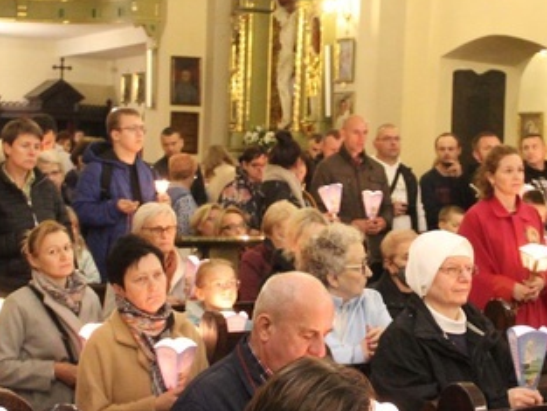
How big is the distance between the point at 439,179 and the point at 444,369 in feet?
17.6

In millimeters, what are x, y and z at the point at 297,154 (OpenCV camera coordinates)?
(169, -347, 8410)

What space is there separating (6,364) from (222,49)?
1248 cm

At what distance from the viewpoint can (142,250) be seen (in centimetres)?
403

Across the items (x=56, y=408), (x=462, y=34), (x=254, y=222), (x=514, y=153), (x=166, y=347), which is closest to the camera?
(x=56, y=408)

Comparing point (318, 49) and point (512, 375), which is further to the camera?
point (318, 49)

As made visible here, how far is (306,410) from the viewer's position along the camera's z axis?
7.37 feet

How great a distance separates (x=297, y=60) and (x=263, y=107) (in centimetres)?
107

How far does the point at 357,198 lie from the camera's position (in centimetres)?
797

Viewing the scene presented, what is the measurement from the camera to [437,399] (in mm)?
3662

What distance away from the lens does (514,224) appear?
5930 mm

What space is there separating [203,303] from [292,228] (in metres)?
0.66

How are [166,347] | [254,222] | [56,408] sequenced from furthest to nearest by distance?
[254,222] → [166,347] → [56,408]

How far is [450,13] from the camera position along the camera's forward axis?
1288cm

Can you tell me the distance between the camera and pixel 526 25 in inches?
456

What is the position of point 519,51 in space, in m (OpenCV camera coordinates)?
(2.61, -1.63, 12.85)

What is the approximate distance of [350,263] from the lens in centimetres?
451

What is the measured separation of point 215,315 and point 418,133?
8.98 meters

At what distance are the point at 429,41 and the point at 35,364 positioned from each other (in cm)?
965

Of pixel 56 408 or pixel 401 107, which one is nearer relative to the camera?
pixel 56 408

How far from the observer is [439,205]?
903cm

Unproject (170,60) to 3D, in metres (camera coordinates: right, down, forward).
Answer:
(-1.38, -1.95, 16.65)

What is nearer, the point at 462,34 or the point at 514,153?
the point at 514,153
